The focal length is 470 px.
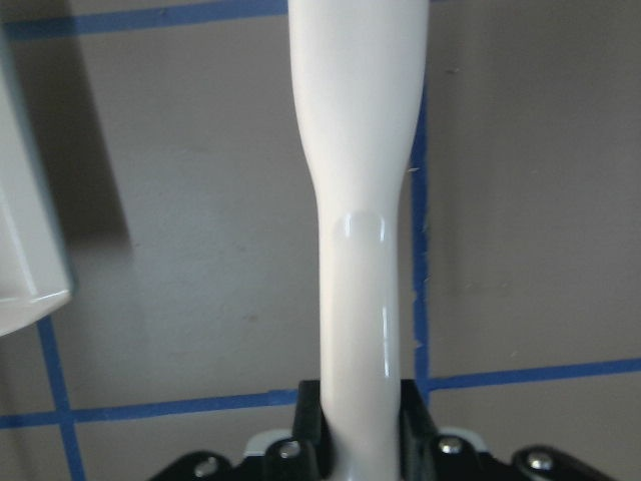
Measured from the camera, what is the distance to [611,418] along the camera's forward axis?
1.051ft

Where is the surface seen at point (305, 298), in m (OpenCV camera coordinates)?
(-0.010, 0.035, 0.294)

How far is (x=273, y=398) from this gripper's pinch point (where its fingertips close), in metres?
0.162

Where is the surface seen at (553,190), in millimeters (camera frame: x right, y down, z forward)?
(141, -31, 283)

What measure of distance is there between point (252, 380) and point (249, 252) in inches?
3.43

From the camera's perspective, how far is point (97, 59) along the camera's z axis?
0.259 m

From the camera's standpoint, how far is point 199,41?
0.847 feet

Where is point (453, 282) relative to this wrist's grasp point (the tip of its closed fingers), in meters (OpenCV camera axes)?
(0.071, -0.033, 0.134)

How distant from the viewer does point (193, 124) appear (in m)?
0.268

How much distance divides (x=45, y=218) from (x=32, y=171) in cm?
2.8

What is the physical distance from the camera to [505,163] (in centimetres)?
27.9

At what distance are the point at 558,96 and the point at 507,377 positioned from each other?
180 millimetres

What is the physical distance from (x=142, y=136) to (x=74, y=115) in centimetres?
4.0

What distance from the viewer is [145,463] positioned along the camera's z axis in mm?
318

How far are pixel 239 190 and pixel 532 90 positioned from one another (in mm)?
181

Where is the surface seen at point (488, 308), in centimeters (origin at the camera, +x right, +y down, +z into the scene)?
(10.7, 4.2, 29.9)

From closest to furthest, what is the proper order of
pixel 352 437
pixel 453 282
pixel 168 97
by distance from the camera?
pixel 352 437
pixel 168 97
pixel 453 282

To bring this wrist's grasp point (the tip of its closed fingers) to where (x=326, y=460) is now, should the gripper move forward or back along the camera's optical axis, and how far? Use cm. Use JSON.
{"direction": "back", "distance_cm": 3.1}

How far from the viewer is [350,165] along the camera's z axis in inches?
5.51

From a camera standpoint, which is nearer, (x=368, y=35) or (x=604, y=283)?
(x=368, y=35)

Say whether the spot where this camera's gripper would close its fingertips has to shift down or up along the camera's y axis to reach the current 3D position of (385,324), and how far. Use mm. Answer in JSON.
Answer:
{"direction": "up", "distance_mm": 33}

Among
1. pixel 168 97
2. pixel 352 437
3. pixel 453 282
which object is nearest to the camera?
pixel 352 437

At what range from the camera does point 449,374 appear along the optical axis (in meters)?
0.309

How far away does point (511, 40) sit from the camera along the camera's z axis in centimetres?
26.3

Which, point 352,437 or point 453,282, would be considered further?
point 453,282

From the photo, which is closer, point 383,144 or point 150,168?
point 383,144
